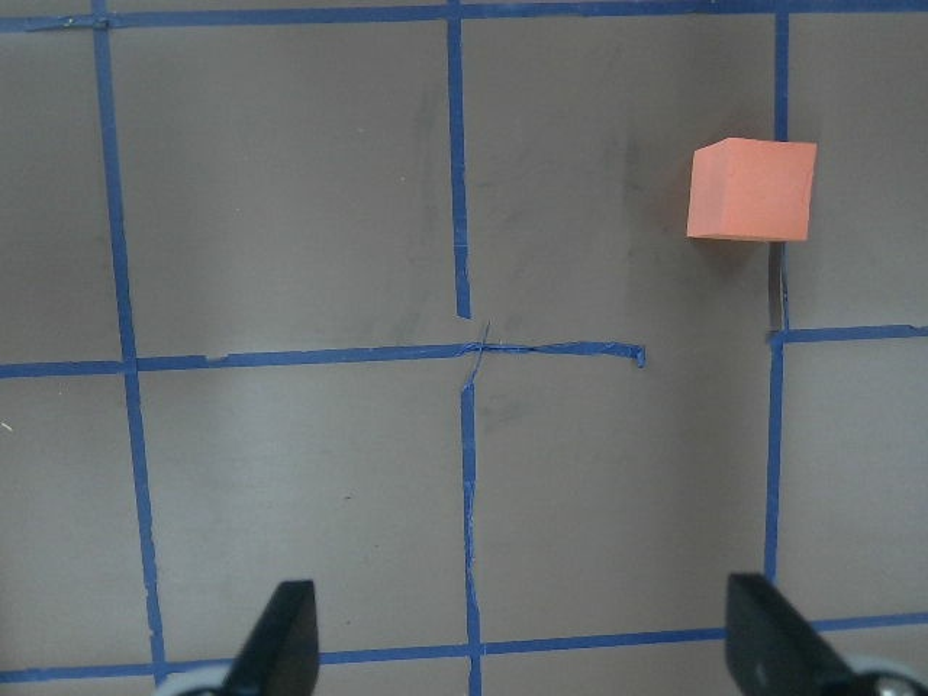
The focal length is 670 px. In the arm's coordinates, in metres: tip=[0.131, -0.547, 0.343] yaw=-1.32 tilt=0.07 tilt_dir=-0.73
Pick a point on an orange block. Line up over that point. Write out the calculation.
Orange block: pixel (751, 184)
Spot straight below the gripper: (460, 398)
Offset right in the picture ≈ 0.193 m
Offset up in the picture ≈ 0.144 m
Picture right, in the arm's axes = (cos(yaw), sin(yaw)) = (cos(-1.32), sin(-1.32)) = (0.248, -0.969)
Picture up, in the arm's axes = (-sin(yaw), cos(yaw)) = (0.969, 0.248)
Move = offset right × picture right + offset up × picture up = 0.193 × (0.248, -0.969) + 0.144 × (0.969, 0.248) = (0.187, -0.151) m
Target = tip + move = (0.131, -0.547) + (0.187, -0.151) = (0.318, -0.698) m
Distance to move = √(0.187² + (-0.151)²) = 0.240 m
Lined up already (within 0.02 m)? 0.240 ≥ 0.02, so no
